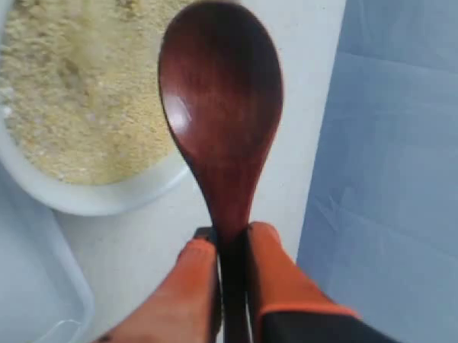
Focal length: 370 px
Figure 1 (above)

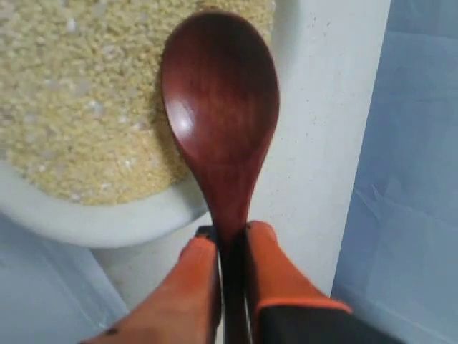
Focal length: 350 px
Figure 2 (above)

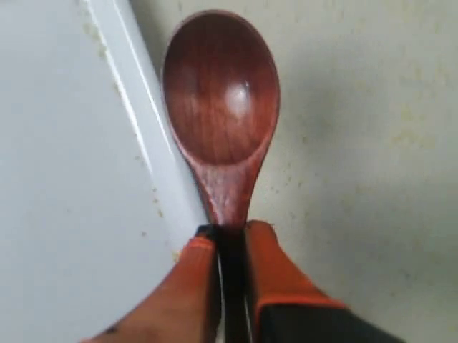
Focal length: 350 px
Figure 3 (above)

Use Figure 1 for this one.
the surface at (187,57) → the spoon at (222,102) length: 1.6cm.
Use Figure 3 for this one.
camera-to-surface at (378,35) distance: 17.2cm.
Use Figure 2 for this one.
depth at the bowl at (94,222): 10.5cm.
